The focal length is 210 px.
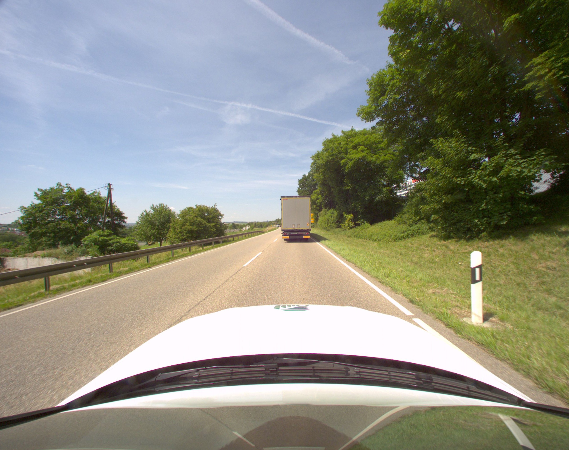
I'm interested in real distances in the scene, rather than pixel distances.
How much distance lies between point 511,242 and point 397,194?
1802 cm

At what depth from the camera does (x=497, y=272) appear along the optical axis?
644 centimetres

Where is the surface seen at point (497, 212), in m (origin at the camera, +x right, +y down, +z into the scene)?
(9.39, -0.51, 9.56)

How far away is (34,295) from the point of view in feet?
17.9

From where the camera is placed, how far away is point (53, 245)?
23.0 meters

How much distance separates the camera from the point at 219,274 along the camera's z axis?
674 cm

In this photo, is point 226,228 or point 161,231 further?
point 161,231

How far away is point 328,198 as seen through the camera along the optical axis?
45896mm

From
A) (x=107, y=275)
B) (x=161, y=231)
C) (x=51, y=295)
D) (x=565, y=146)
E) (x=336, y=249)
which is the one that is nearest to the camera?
(x=51, y=295)

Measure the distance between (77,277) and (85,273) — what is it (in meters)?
0.73

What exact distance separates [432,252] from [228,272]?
31.5ft

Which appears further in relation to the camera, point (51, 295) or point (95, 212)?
point (95, 212)

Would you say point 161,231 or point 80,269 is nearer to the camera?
point 80,269

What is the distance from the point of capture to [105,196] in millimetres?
28465

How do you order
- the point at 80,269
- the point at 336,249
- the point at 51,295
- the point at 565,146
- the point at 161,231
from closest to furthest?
the point at 51,295
the point at 80,269
the point at 336,249
the point at 565,146
the point at 161,231

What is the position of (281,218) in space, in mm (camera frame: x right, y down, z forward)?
(-575, -420, 17341)

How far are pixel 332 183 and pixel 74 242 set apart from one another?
31.5 meters

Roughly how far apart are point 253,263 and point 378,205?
22.5m

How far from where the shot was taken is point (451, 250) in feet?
33.6

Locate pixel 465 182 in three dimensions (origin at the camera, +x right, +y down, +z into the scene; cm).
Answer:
(822, -187, 990)

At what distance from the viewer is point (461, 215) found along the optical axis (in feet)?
35.9

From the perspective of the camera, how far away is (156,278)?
22.3 ft

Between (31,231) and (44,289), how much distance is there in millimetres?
26259
